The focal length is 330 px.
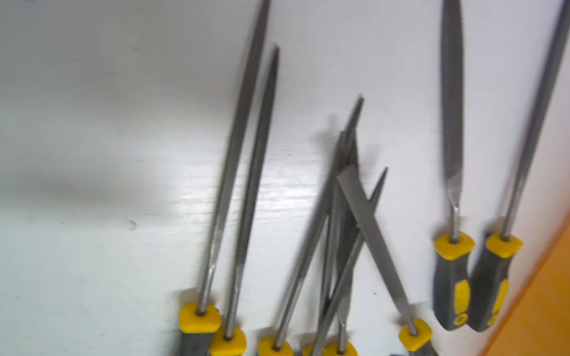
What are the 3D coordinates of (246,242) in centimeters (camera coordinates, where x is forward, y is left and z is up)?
(12.9, 1.5, -2.4)

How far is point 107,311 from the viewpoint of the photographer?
0.428 ft

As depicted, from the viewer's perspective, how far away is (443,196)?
0.509 feet

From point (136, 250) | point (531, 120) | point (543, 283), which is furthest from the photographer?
point (543, 283)

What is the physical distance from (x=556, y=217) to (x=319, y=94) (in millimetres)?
165

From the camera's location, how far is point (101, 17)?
0.088m

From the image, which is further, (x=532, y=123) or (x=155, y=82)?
(x=532, y=123)

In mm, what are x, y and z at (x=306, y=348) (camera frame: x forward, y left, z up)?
(176, -11, -86)

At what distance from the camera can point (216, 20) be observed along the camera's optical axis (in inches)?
3.78

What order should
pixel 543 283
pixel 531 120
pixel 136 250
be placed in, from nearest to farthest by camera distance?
1. pixel 136 250
2. pixel 531 120
3. pixel 543 283

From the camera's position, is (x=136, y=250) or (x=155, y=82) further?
(x=136, y=250)

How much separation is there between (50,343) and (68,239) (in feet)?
0.161

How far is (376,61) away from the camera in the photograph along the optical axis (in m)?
0.115

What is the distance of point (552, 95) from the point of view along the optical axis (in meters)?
0.146

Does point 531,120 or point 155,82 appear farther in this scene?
point 531,120

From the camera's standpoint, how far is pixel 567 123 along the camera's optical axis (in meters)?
0.157

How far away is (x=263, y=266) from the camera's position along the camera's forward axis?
143 millimetres

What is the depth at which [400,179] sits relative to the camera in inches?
5.61

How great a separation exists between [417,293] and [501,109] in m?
0.098

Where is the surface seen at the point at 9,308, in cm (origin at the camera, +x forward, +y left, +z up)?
(11.8, 10.0, -4.4)

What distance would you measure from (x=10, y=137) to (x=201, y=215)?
0.199 ft

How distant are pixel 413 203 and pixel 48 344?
0.532ft
